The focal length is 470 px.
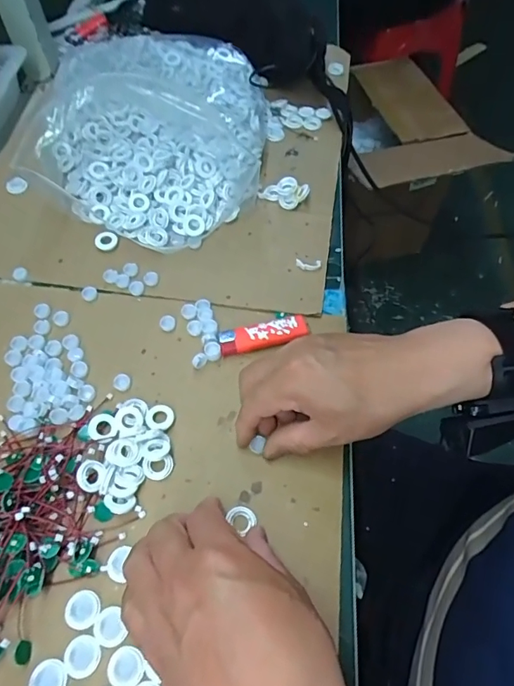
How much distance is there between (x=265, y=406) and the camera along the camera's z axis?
33.4cm

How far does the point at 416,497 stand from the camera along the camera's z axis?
0.508m

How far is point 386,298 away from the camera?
1.361 m

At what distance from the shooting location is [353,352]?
32.9 cm

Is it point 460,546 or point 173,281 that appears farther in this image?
point 173,281

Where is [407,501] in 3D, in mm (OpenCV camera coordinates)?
(164, 173, 509)

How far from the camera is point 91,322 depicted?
1.425ft

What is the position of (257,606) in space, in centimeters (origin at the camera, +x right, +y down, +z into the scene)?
(0.0, 13.5, 23.8)

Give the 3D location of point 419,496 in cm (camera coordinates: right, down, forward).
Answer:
(17.6, 16.7, 50.8)

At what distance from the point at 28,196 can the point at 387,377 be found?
1.472 feet

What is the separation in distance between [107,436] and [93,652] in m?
0.147

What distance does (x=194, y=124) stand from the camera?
546 mm

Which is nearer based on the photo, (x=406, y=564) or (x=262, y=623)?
(x=262, y=623)

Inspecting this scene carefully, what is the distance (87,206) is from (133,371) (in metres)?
0.213

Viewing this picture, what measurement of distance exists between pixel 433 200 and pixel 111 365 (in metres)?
1.334

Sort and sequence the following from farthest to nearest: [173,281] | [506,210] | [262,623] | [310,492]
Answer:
[506,210] → [173,281] → [310,492] → [262,623]

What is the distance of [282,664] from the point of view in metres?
0.224

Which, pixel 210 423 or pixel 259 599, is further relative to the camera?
pixel 210 423

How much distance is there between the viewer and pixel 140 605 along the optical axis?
26.7 centimetres

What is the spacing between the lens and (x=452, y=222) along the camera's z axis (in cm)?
149.8

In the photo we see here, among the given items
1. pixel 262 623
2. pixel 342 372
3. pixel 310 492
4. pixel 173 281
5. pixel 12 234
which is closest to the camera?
pixel 262 623

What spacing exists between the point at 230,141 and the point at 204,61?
0.148 metres

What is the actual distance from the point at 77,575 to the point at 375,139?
1357mm
